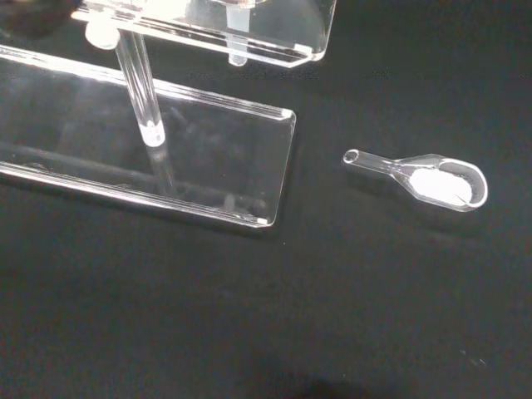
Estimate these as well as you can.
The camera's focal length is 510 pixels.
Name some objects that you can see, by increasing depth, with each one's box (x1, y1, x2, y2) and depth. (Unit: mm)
clear plastic tube: [116, 31, 165, 147], 271 mm
clear acrylic rack: [0, 0, 335, 228], 376 mm
white powder: [409, 169, 472, 206], 380 mm
clear glass scoop: [342, 150, 488, 212], 382 mm

